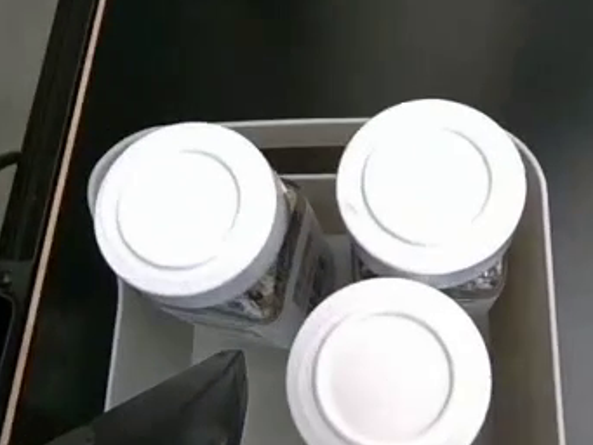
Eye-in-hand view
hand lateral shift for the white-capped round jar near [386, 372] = left 0.9 cm
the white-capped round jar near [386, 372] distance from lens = 12.4 cm
